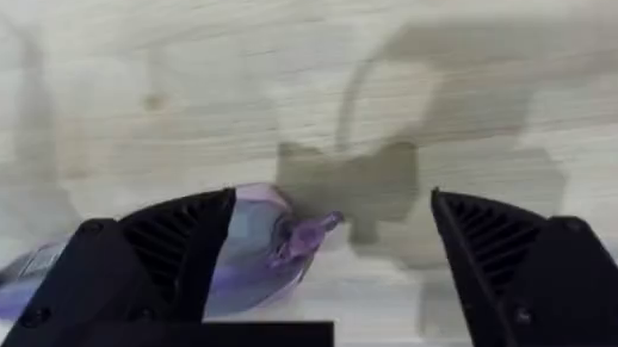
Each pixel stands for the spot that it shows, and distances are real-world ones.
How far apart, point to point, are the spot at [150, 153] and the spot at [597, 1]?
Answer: Roughly 32 centimeters in a straight line.
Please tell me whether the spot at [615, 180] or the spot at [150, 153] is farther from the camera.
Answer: It would be the spot at [150, 153].
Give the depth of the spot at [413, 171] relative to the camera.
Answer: Around 30 centimeters.
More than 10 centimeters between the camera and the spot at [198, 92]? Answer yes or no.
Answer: yes
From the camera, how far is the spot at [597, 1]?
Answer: Somewhere near 26 centimeters.
